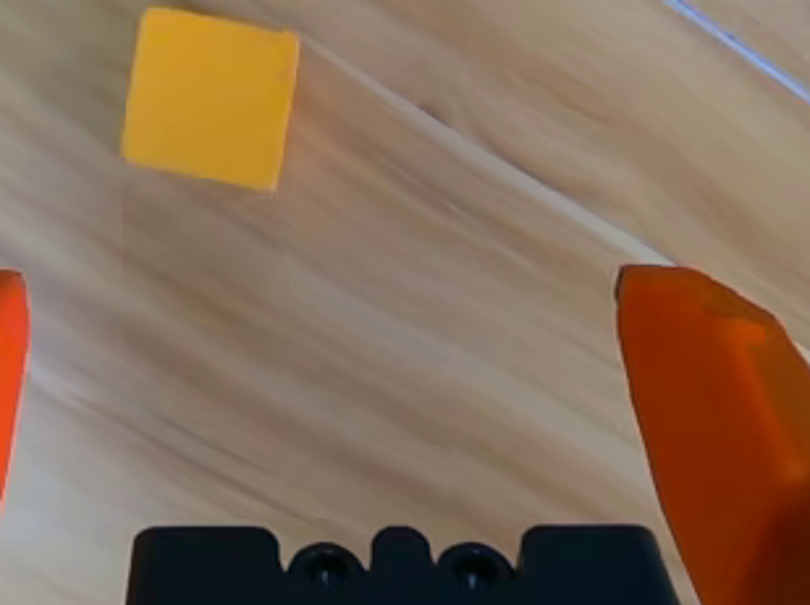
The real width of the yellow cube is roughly 1.5 inches.
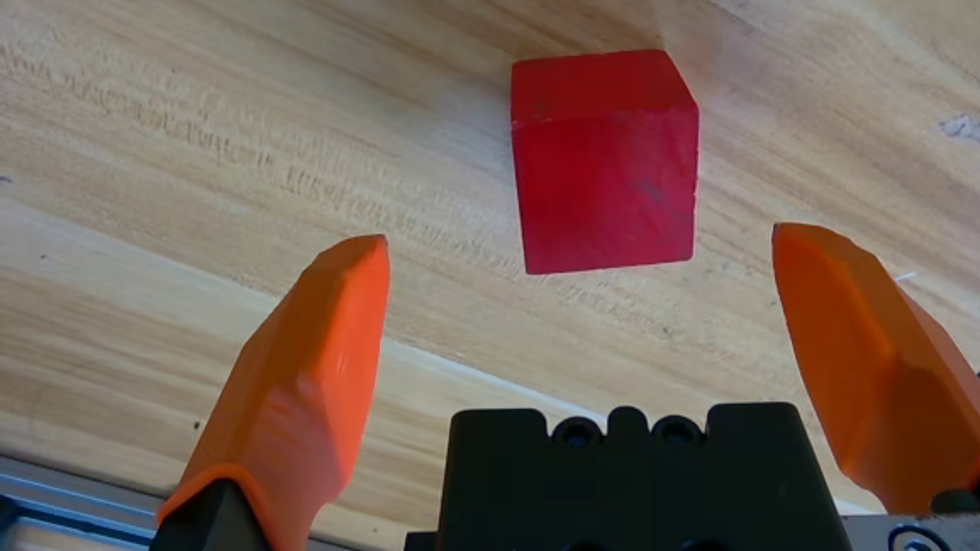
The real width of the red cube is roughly 1.5 inches.
